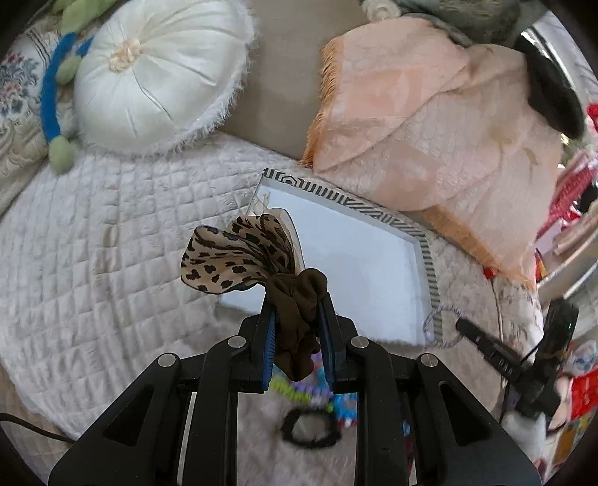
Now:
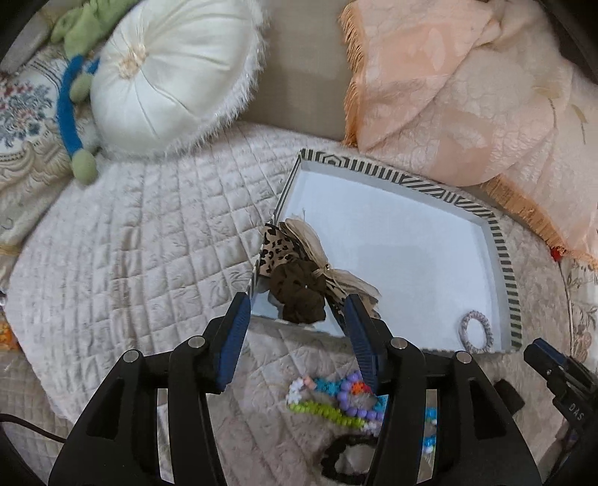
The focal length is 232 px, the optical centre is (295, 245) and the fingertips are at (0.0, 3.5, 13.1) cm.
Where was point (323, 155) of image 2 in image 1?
[282, 175]
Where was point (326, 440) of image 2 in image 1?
[283, 411]
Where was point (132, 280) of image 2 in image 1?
[113, 275]
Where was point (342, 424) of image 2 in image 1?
[294, 398]
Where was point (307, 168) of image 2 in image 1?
[267, 184]
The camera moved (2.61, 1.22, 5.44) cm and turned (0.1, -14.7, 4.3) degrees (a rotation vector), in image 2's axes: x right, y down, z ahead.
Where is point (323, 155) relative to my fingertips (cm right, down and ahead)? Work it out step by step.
Same point in image 1: (282, 175)
Lens distortion: too large to triangulate
Depth ≈ 29.5 cm
Right of the camera ≈ 3.8 cm
Down from the camera ≈ -12.1 cm
From the fingertips = (right, down, depth) - fingertips = (3.8, -12.1, 29.5) - (0.0, 3.5, 13.1) = (3.8, -15.6, 16.4) cm
Between the fingers? no
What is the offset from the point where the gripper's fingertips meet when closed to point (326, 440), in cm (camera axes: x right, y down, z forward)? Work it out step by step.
Same point in image 1: (283, 411)
Lens distortion: too large to triangulate
Depth ≈ 14.3 cm
Right of the camera ≈ 2.6 cm
Down from the camera ≈ 16.5 cm
From the fingertips = (right, down, depth) - fingertips = (2.6, 16.5, 14.3) - (0.0, 3.5, 13.1) = (2.6, 13.0, 1.2) cm
Between the fingers? no
